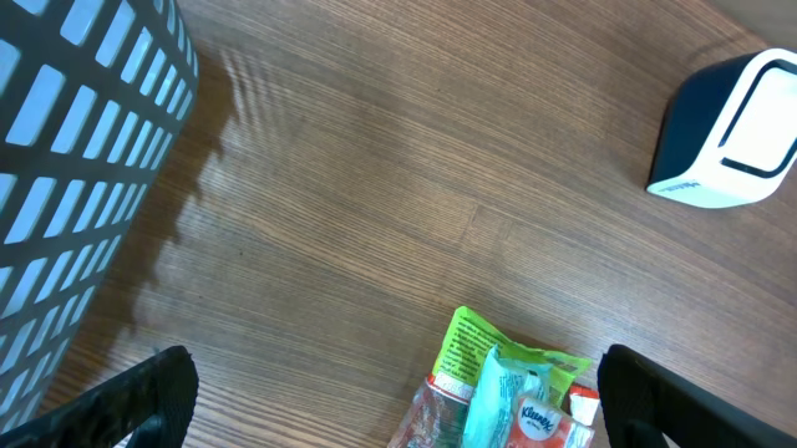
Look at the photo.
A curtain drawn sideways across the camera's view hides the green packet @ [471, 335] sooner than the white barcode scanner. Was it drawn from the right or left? left
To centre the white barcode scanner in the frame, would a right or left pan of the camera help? right
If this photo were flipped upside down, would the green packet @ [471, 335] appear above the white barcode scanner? yes
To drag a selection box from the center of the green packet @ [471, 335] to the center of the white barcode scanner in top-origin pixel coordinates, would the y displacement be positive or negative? negative
